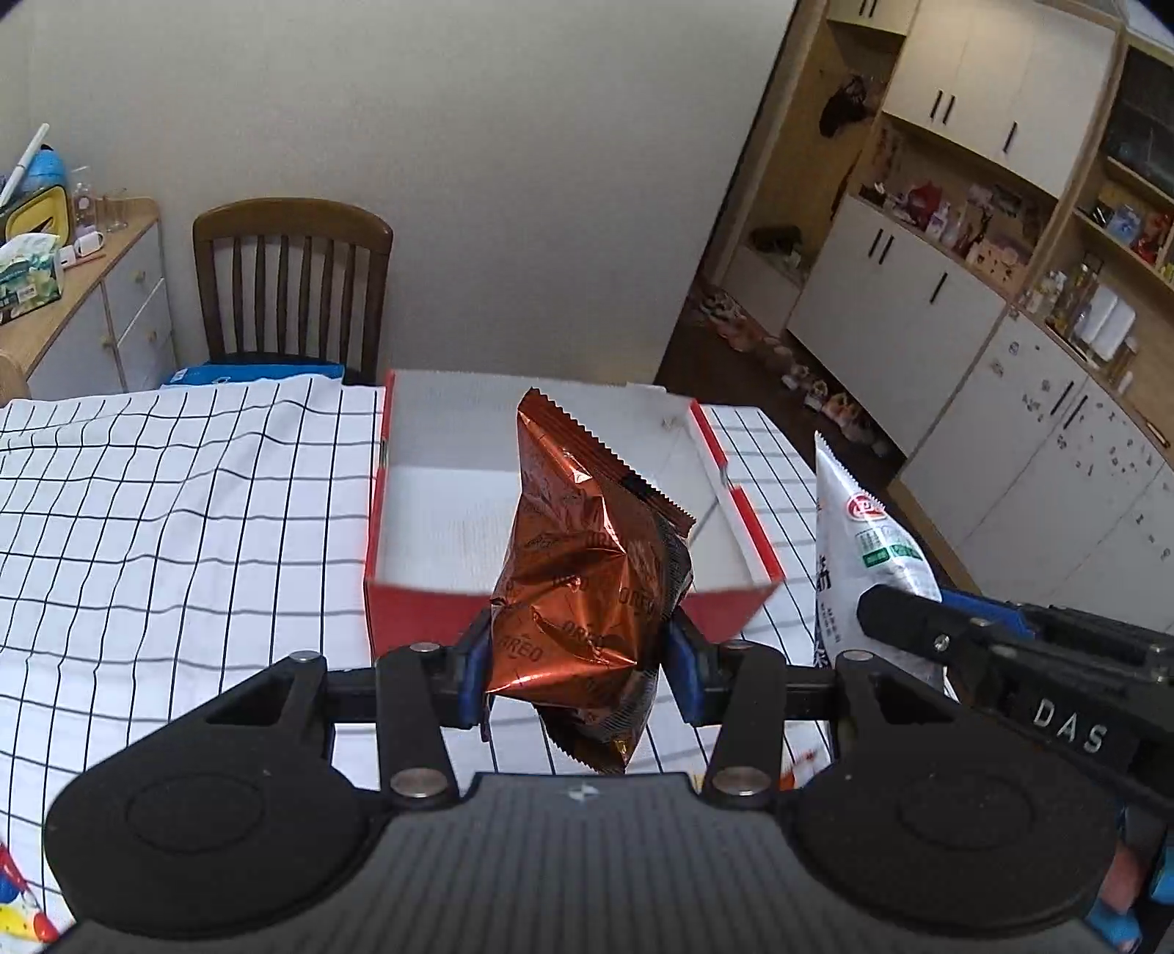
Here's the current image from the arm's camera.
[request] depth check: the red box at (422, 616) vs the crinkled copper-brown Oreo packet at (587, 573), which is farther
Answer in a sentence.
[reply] In terms of distance to the camera, between the red box at (422, 616) and the crinkled copper-brown Oreo packet at (587, 573) the larger belongs to the red box.
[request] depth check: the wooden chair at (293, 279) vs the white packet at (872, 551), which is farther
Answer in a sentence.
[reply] In terms of distance to the camera, between the wooden chair at (293, 279) and the white packet at (872, 551) the larger belongs to the wooden chair.
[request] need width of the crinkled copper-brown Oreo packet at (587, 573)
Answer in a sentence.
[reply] To grasp the crinkled copper-brown Oreo packet at (587, 573), the gripper must open about 5 cm.
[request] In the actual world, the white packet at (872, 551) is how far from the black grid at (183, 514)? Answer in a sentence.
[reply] The estimated distance from the black grid at (183, 514) to the white packet at (872, 551) is 48 cm.
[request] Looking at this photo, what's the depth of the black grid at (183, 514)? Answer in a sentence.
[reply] The estimated depth of the black grid at (183, 514) from the camera is 37 cm.
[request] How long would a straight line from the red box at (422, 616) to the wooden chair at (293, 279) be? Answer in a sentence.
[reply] The red box at (422, 616) and the wooden chair at (293, 279) sit about 98 cm from each other.
